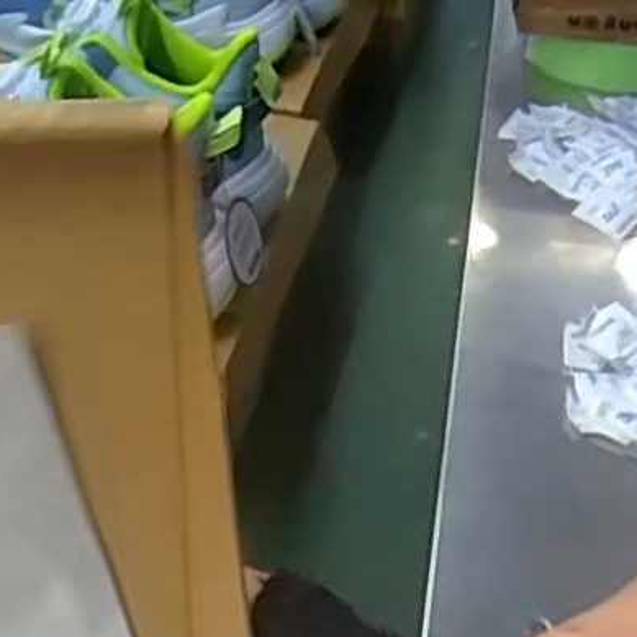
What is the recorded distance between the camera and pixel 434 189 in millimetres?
952

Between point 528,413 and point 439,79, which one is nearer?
point 528,413

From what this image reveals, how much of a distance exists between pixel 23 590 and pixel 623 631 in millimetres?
192

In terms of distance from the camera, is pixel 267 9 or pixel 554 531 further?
pixel 267 9

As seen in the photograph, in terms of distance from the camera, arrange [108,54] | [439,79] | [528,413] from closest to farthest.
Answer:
[108,54] → [528,413] → [439,79]

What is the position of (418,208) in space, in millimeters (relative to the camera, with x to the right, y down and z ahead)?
(89, -98, 929)

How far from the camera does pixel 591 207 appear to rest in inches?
32.50

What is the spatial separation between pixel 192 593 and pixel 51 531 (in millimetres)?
52

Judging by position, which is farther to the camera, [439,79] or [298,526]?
[439,79]

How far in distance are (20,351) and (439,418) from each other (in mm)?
430

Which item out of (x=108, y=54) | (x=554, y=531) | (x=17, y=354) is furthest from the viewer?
(x=554, y=531)

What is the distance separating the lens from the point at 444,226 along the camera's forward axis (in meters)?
0.926

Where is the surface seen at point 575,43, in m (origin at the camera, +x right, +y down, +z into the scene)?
(0.235, -0.251, 0.942)

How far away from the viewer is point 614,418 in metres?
0.655

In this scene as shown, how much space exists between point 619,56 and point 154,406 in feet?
2.470

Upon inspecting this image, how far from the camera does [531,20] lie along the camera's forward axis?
920 mm

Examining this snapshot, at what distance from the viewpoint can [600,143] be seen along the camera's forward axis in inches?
33.60

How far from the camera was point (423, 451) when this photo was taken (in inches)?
26.96

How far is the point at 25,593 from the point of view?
333 mm

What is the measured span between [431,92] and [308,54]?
1.084 feet

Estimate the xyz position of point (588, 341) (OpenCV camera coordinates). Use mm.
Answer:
(180, 14, 703)

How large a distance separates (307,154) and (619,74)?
406mm

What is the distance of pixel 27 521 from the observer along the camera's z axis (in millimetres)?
326
